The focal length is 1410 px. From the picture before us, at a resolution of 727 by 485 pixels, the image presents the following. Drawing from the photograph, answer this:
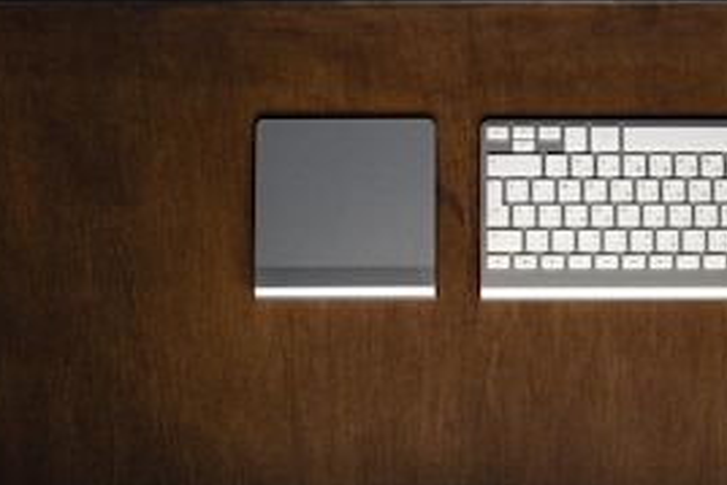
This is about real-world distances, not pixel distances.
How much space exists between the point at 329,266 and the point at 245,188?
0.34 ft

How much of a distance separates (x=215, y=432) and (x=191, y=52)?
336 millimetres

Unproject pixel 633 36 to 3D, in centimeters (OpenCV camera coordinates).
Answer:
(24, -18, 124)

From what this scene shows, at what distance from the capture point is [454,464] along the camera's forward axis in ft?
4.03

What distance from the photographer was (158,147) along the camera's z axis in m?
1.28

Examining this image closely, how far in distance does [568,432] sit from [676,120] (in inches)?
11.4

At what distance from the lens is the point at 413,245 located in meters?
1.23

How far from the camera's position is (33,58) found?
1.31 meters

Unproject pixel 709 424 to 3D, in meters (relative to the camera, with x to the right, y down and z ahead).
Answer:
(0.30, 0.16, 1.21)

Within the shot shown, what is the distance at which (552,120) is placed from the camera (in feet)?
4.03

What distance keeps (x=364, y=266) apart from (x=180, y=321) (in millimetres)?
171

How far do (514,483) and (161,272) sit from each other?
0.36 m

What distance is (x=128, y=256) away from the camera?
4.20 feet

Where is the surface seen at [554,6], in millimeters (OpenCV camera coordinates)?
(170, -210, 1250)

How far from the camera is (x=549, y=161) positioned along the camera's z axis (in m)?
1.22

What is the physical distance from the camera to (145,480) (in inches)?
49.7

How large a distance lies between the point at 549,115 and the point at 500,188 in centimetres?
8

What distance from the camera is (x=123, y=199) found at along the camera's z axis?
129 centimetres
